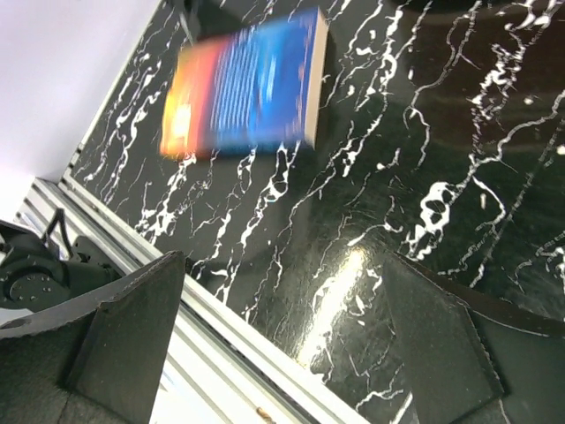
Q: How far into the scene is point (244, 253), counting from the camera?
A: Around 36.8 centimetres.
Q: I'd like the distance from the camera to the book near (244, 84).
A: Around 38.2 centimetres.
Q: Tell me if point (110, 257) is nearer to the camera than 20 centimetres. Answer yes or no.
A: No.
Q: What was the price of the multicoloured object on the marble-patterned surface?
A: Can't tell from the photo.
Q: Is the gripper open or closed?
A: The gripper is open, with a wide gap between its fingers.
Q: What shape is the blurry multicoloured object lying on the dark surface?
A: It is a flat rectangular block.
